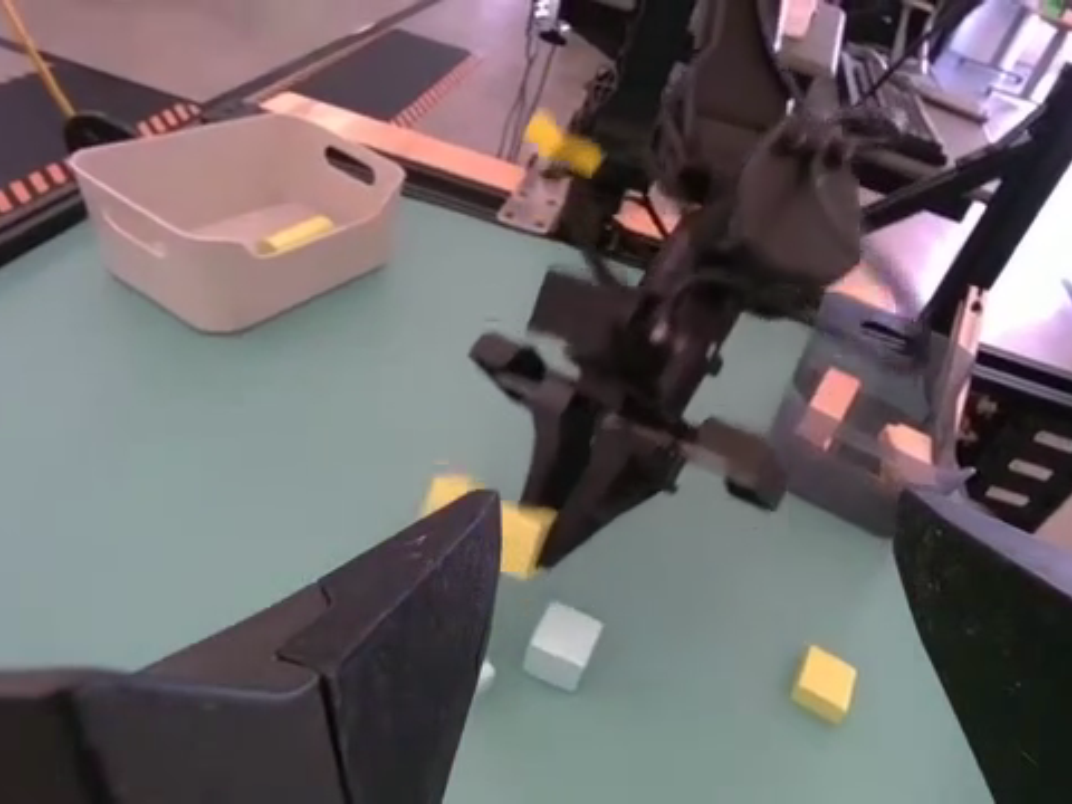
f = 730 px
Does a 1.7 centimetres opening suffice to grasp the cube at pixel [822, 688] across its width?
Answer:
Nope.
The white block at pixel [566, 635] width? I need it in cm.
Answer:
I'd say 2.9 centimetres.
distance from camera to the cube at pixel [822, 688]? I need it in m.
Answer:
The camera is 0.400 metres from the cube at pixel [822, 688].
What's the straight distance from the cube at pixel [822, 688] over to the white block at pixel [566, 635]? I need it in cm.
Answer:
Estimated: 14.8 centimetres.
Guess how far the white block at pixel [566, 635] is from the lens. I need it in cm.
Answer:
About 37.0 centimetres from the camera.
